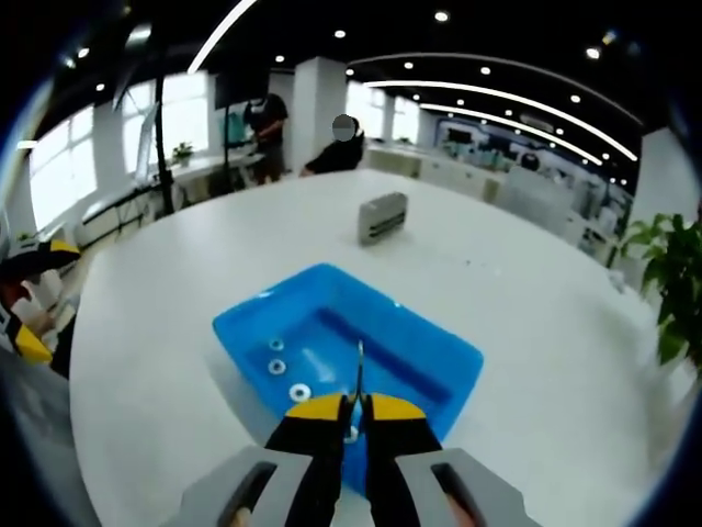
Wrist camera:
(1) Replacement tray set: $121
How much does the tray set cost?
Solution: $121
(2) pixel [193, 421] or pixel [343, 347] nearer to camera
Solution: Pixel [193, 421]
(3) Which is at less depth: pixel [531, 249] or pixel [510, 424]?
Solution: Pixel [510, 424]
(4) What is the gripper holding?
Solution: A thin, slightly curved metallic piece.
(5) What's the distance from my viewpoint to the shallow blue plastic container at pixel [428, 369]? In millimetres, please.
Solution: Approx. 174 millimeters
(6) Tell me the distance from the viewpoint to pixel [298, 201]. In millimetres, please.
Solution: Approx. 553 millimeters
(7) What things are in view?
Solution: A white table, a blue tray with small rings, a gripper, a small grey box-like object, plants, people, desks, windows and ceiling lights.
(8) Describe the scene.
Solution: A gripper with yellow and black tips reaches over a blue tray on a white table, with a few small ring-shaped pieces in the tray. Behind it is a bright, open office with windows, desks and curved ceiling lights. Two people are in the background, and a leafy plant stands on the right.
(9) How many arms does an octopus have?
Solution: Eight arms.
